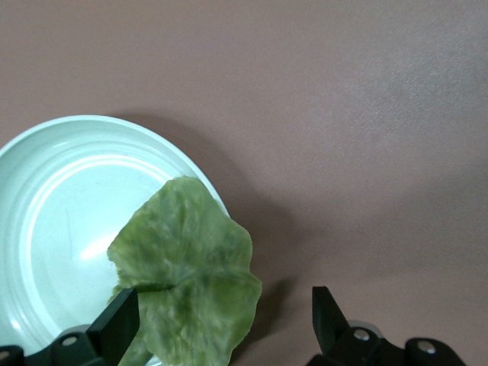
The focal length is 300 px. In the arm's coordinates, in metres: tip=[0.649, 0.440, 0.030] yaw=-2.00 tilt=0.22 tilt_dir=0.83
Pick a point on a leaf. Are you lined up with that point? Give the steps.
Leaf: at (187, 289)
Spot straight below the gripper: (226, 291)
Offset right in the picture ≈ -0.019 m
Offset up in the picture ≈ 0.003 m
Picture right, in the arm's axes = (cos(yaw), sin(yaw)) = (cos(-2.00), sin(-2.00)) = (-0.416, -0.909)
Picture up, in the arm's axes = (-sin(yaw), cos(yaw)) = (0.909, -0.416)
Move = offset right × picture right + offset up × picture up = -0.019 × (-0.416, -0.909) + 0.003 × (0.909, -0.416) = (0.011, 0.016) m
Goal = tip + move = (0.649, 0.440) + (0.011, 0.016) = (0.660, 0.456) m
Length of the move = √(0.011² + 0.016²) = 0.019 m
Lined up (within 0.02 m)? 0.019 < 0.02, so yes
